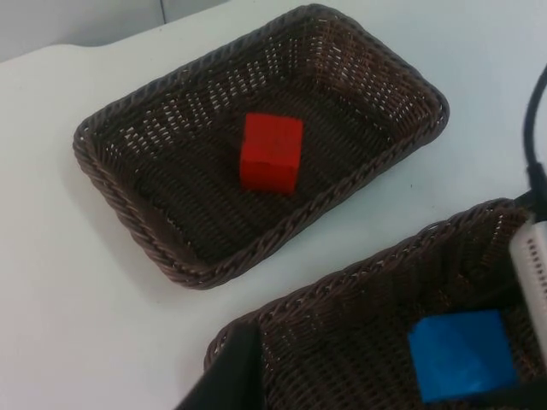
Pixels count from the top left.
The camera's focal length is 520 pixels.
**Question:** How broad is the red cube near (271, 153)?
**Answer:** Maybe 2.0 in.

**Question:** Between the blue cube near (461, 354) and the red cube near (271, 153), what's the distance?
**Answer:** The distance is about 8.2 in.

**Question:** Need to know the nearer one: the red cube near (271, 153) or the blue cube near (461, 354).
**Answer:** The closer one is the blue cube.

